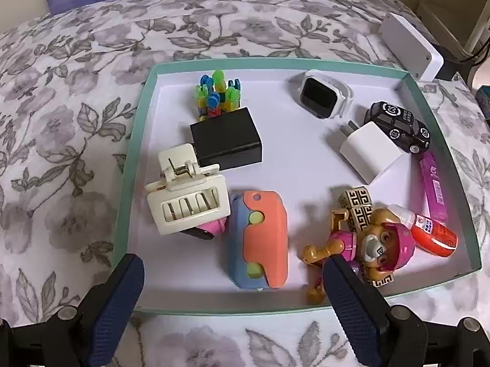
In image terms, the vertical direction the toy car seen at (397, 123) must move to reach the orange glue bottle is down.
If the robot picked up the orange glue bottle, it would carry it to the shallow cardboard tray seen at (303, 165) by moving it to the left in the frame.
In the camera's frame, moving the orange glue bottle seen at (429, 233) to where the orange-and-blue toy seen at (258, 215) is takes 14 cm left, 2 cm up and 1 cm forward.
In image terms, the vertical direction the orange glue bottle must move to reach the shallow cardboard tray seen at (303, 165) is up.
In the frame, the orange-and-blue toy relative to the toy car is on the left.
